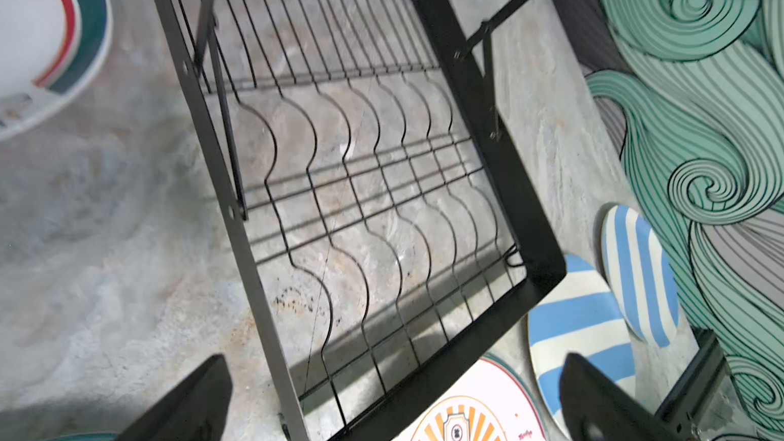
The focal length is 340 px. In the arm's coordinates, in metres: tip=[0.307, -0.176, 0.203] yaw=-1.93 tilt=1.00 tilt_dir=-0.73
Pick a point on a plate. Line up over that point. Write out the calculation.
Plate: pixel (13, 2)
Going straight down, the gripper lands at: (278, 351)
Error right in the image ≈ -0.194 m
Error up in the image ≈ 0.197 m
Image right, in the arm's axes = (cos(yaw), sin(yaw)) = (cos(-1.93), sin(-1.93)) = (-0.352, -0.936)
Image up, in the arm's axes = (-sin(yaw), cos(yaw)) = (0.936, -0.352)
Move = error right * image right + error up * image up = -0.194 * (-0.352, -0.936) + 0.197 * (0.936, -0.352) = (0.253, 0.112) m
New position = tip + move = (0.307, -0.176) + (0.253, 0.112) = (0.560, -0.064) m
Distance to move = sqrt(0.253^2 + 0.112^2) = 0.277 m
Lined up before moving (within 0.02 m)? 0.277 >= 0.02, so no
